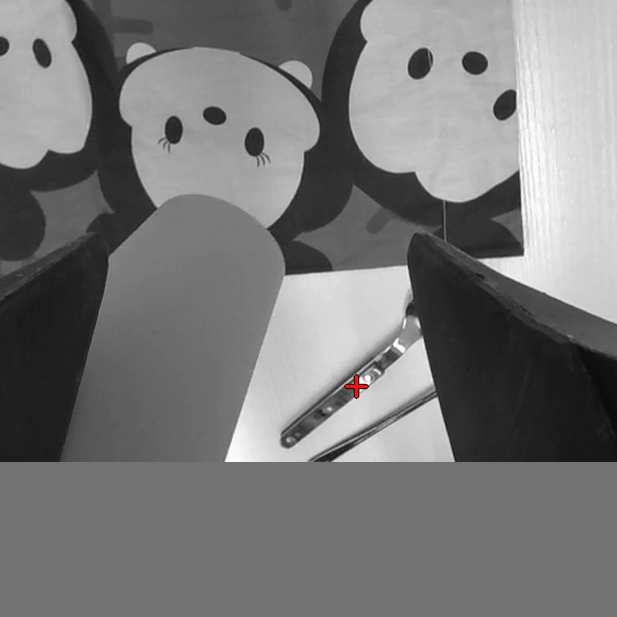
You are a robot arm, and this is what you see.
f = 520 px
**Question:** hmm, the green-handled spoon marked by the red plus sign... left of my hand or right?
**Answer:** Right.

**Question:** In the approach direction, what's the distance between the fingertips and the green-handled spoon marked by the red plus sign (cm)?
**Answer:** 4.7 cm.

